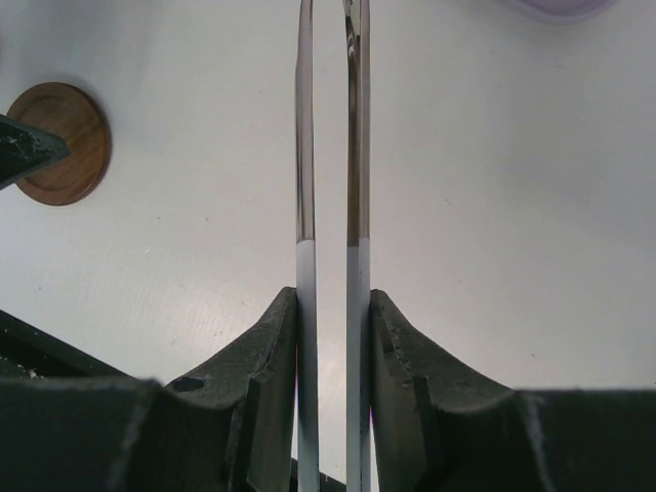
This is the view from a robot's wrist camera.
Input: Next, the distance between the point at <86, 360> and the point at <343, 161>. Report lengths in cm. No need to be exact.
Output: Just about 25 centimeters.
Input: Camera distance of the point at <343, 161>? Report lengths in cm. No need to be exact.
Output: Its depth is about 29 centimeters.
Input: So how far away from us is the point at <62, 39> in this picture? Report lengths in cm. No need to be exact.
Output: Around 33 centimeters.
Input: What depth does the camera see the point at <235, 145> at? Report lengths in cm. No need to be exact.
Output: Somewhere near 31 centimeters.
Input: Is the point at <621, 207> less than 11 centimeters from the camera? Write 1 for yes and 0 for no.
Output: 0
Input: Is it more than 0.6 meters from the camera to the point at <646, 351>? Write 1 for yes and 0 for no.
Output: 0
